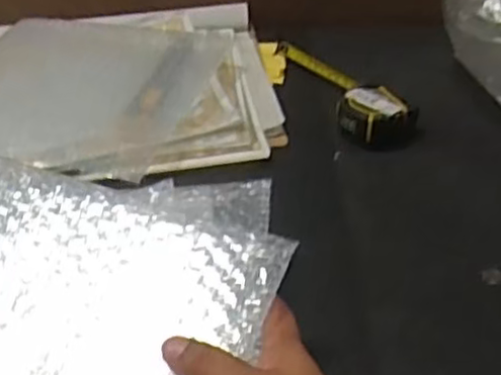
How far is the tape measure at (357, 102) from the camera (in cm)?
66.3
